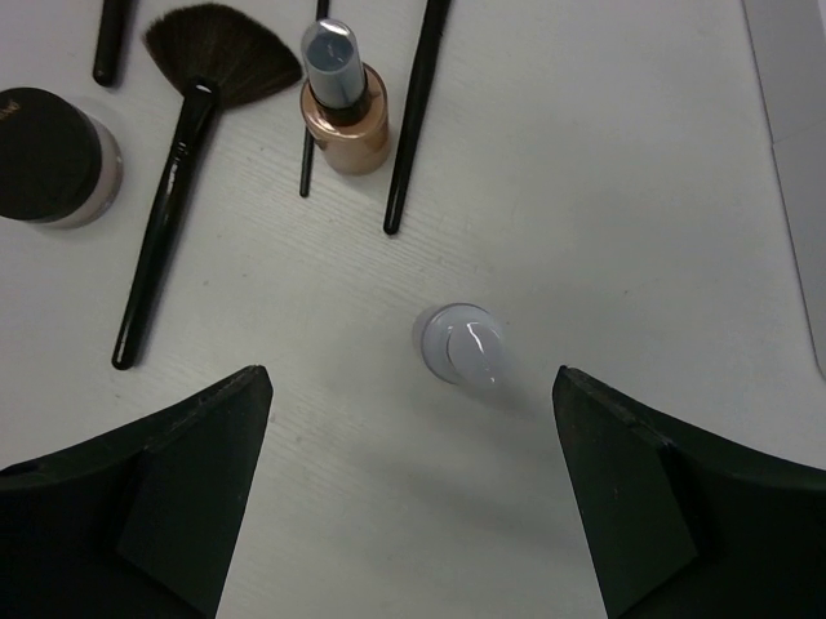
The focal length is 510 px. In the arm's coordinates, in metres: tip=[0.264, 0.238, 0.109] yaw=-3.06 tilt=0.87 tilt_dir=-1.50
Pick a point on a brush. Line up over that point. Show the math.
Brush: pixel (216, 54)
Going straight down, the gripper lands at: (409, 352)
Error right in the image: about -0.094 m
Error up in the image: about 0.147 m
Image right, in the arm's axes = (cos(yaw), sin(yaw)) = (cos(-3.06), sin(-3.06)) = (-0.997, -0.082)
Image up, in the arm's axes = (-sin(yaw), cos(yaw)) = (0.082, -0.997)
Move = error right * image right + error up * image up = -0.094 * (-0.997, -0.082) + 0.147 * (0.082, -0.997) = (0.106, -0.139) m
New position = tip + move = (0.264, 0.238) + (0.106, -0.139) = (0.370, 0.099) m
Distance to move = sqrt(0.106^2 + (-0.139)^2) = 0.175 m
Already lined up (within 0.02 m)? 0.175 >= 0.02, so no
